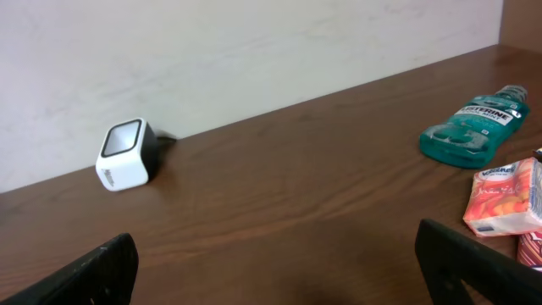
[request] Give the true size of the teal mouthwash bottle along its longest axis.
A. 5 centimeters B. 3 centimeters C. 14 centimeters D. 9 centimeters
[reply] C
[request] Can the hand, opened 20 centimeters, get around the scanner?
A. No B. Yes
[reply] B
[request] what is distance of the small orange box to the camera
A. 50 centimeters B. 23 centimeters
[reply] B
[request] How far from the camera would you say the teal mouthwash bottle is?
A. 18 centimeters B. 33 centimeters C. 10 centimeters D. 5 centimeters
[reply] B
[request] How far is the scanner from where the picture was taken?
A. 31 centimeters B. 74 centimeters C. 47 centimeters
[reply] C
